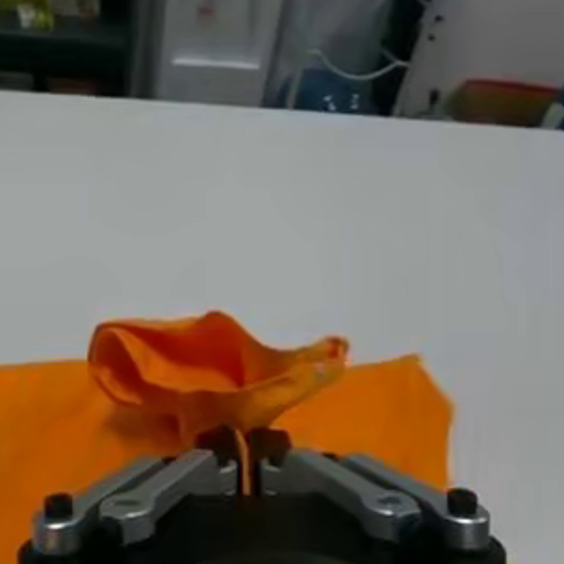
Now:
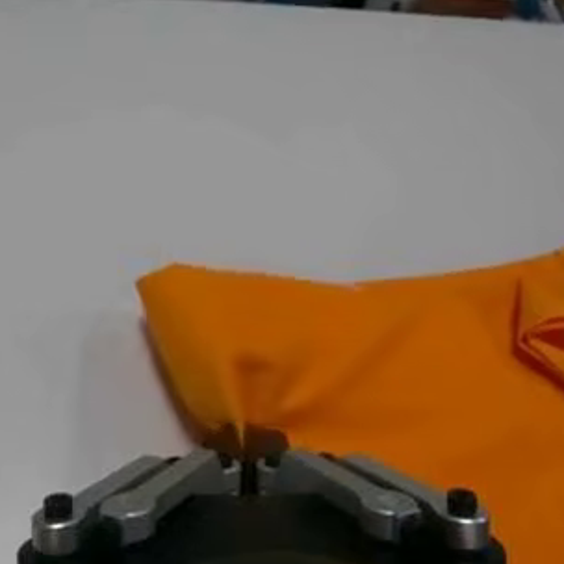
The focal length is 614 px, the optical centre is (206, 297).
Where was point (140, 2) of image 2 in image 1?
[98, 103]
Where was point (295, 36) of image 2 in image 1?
[237, 136]
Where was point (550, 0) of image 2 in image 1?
out of view
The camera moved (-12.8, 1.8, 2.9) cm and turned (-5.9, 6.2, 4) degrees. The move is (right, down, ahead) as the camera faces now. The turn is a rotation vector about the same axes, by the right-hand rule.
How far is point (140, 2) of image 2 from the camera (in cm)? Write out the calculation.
In image 1: (98, 103)
Lens distortion: small
Without the rotation = (98, 103) rotated by (5.9, -6.2, -4) degrees = (6, 35)
Disparity in x = 6 - 140 = -134 px
Pixels from centre = 6 - 206 = -200 px
Depth = (focal length * move right - pixels from centre * move ahead) / disparity = (614 * (-12.8) - (-200) * 2.9) / (-134) = (-7859.2 - (-580)) / (-134) = -7279.2 / (-134) = 54.3 cm
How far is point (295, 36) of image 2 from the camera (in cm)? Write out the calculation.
In image 1: (237, 136)
Lens distortion: small
Without the rotation = (237, 136) rotated by (5.9, -6.2, -4) degrees = (156, 67)
Disparity in x = 156 - 295 = -139 px
Pixels from centre = 156 - 206 = -50 px
Depth = (focal length * move right - pixels from centre * move ahead) / disparity = (614 * (-12.8) - (-50) * 2.9) / (-139) = (-7859.2 - (-145)) / (-139) = -7714.2 / (-139) = 55.5 cm
